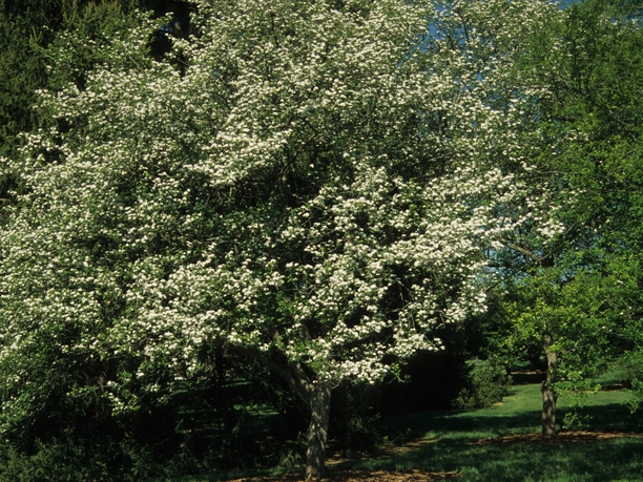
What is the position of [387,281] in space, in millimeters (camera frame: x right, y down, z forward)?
(1458, 912, 15286)

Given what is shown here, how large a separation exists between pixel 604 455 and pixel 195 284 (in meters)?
11.6

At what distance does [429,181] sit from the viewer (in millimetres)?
16793

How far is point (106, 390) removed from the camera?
1981 centimetres

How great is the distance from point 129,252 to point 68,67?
720cm

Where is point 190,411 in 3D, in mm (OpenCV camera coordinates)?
(-4055, 5275, 21135)

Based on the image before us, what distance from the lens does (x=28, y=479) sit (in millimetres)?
16908

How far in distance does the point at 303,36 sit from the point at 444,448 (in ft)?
43.1

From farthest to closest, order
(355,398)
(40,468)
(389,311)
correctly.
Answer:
1. (355,398)
2. (40,468)
3. (389,311)

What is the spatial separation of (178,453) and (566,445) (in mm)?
11322

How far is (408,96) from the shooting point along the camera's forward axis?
51.6ft

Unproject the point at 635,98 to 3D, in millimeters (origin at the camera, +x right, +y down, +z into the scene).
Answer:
(7519, -3428, 16640)

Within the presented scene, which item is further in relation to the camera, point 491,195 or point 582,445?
point 582,445

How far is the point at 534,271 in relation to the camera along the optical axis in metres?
17.2

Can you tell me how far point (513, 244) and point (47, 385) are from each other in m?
13.8

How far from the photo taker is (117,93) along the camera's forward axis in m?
16.2

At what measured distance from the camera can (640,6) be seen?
23.5 m

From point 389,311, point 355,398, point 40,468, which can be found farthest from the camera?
point 355,398

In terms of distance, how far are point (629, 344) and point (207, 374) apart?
11.4m

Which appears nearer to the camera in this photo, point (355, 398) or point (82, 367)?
point (82, 367)

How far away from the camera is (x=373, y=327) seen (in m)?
13.5

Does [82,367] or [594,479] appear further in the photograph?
[82,367]

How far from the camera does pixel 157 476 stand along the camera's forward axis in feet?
62.2
